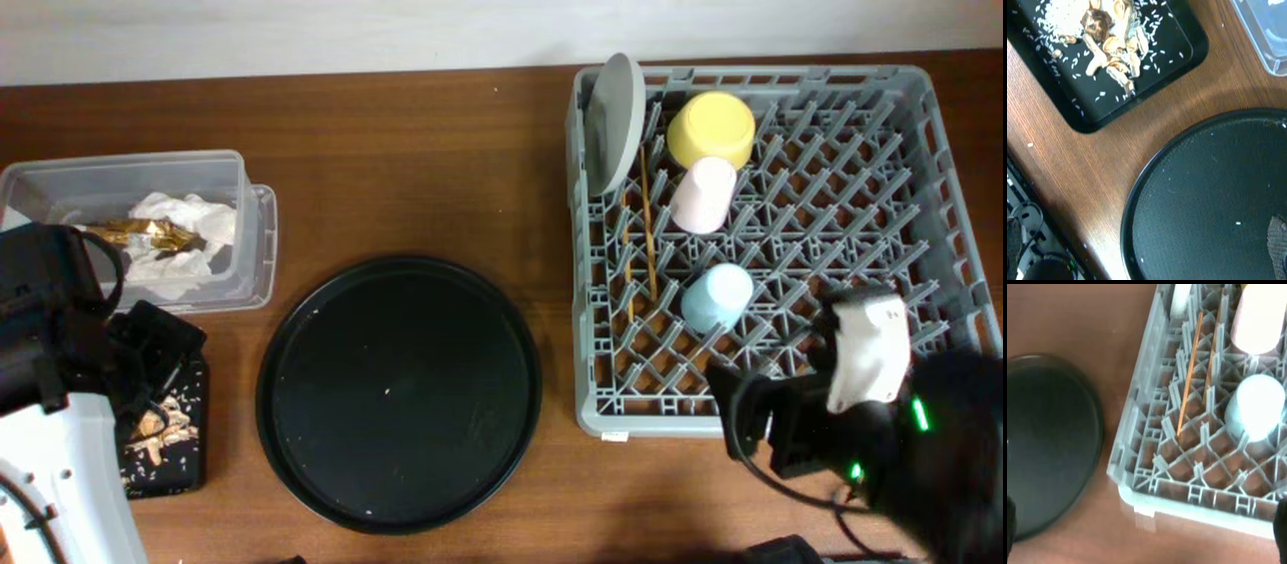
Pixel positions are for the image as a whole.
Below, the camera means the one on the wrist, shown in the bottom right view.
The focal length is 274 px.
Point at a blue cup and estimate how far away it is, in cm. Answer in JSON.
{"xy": [1257, 406], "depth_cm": 33.5}
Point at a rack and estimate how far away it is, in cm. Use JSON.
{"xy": [1128, 488], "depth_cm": 40.6}
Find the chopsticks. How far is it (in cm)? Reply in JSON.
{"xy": [1189, 371], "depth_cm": 46.7}
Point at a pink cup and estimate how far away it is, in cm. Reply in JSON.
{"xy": [1263, 316], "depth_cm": 36.6}
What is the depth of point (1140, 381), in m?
0.405
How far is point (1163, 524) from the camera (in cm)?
41.2
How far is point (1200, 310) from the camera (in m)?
0.514
